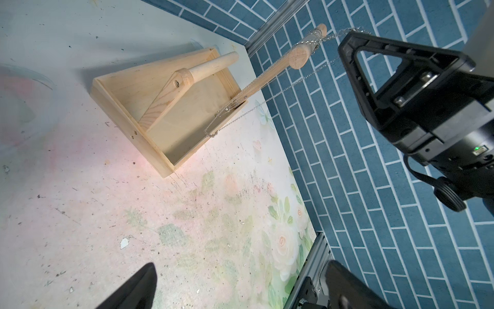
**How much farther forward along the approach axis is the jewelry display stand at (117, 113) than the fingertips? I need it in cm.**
18.7 cm from the fingertips.

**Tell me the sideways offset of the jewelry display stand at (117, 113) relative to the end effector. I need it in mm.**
174 mm to the left.

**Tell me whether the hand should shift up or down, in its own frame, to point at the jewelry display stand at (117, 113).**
The gripper should go up.

